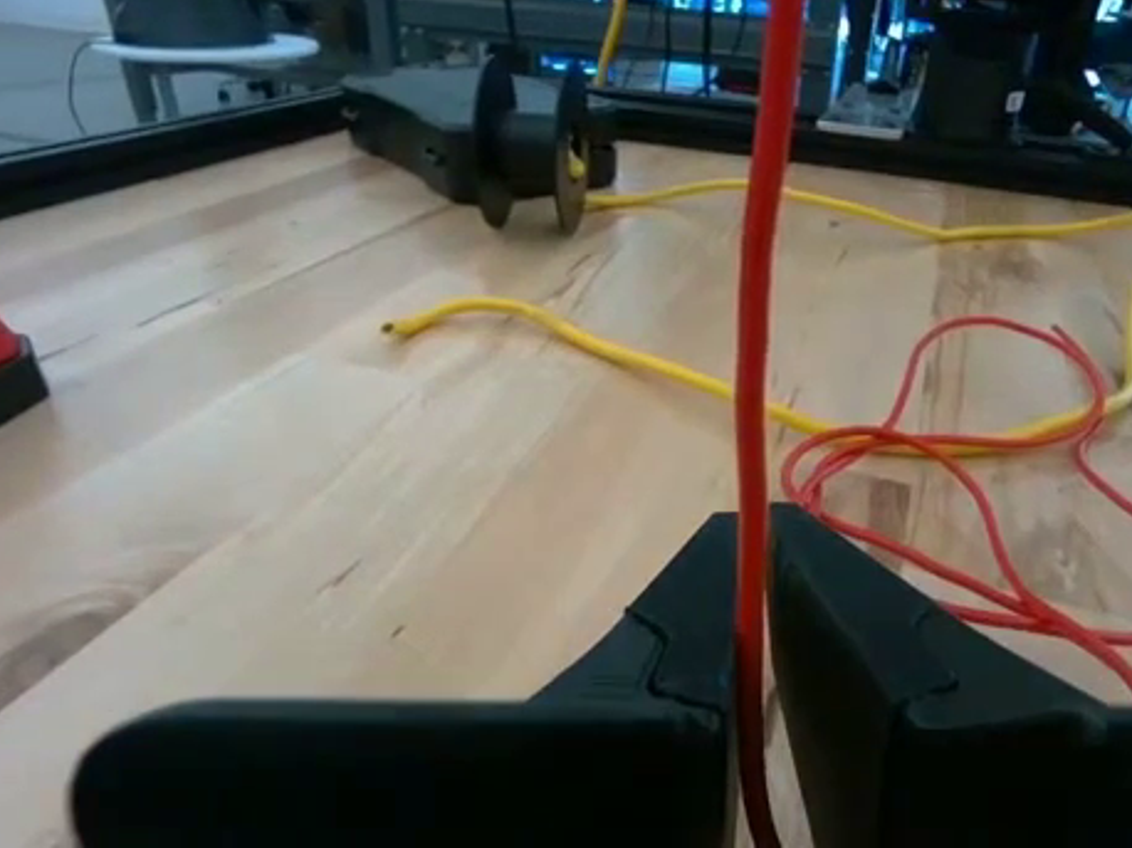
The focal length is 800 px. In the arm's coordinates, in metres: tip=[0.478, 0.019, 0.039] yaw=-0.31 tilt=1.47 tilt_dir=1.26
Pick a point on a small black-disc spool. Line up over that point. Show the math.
Small black-disc spool: pixel (532, 144)
Spot straight below the gripper: (725, 740)
Error right in the picture ≈ -0.072 m
Error up in the picture ≈ 0.244 m
Picture right, in the arm's axes = (cos(yaw), sin(yaw)) = (cos(-0.31), sin(-0.31)) = (0.952, -0.305)
Picture up, in the arm's axes = (-sin(yaw), cos(yaw)) = (0.305, 0.952)
Move = error right × picture right + error up × picture up = -0.072 × (0.952, -0.305) + 0.244 × (0.305, 0.952) = (0.006, 0.254) m
Target = tip + move = (0.478, 0.019) + (0.006, 0.254) = (0.484, 0.273) m
Distance to move = √(0.006² + 0.254²) = 0.254 m
Lined up to begin with (within 0.02 m)? 0.254 ≥ 0.02, so no
